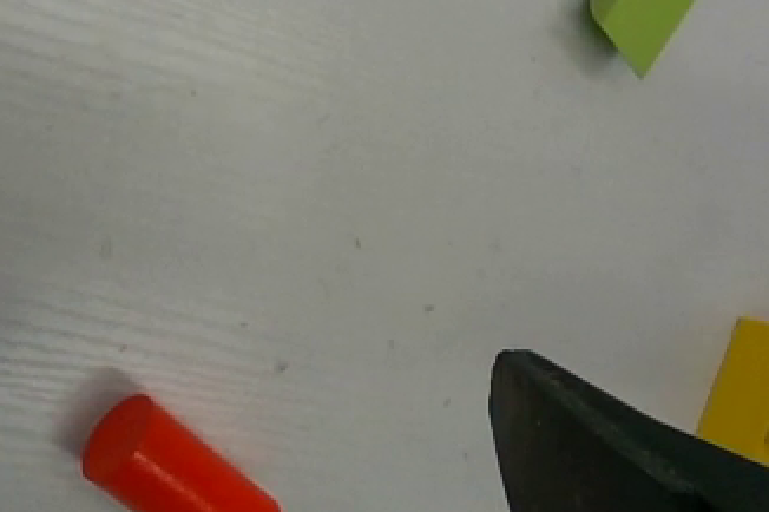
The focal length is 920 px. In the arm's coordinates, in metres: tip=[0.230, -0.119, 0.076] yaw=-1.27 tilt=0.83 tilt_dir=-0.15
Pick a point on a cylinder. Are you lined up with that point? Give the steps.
Cylinder: pixel (180, 484)
Where the gripper would land if it went straight down: (71, 327)
Error right in the picture ~ 0.021 m
Error up in the picture ~ -0.037 m
Picture right, in the arm's axes = (cos(yaw), sin(yaw)) = (cos(-1.27), sin(-1.27)) = (0.296, -0.955)
Picture up, in the arm's axes = (-sin(yaw), cos(yaw)) = (0.955, 0.296)
Move = error right * picture right + error up * picture up = 0.021 * (0.296, -0.955) + (-0.037) * (0.955, 0.296) = (-0.029, -0.031) m
Target = tip + move = (0.230, -0.119) + (-0.029, -0.031) = (0.201, -0.150) m
Length of the move = sqrt((-0.029)**2 + (-0.031)**2) = 0.042 m
Lined up (within 0.02 m)? 0.042 >= 0.02, so no
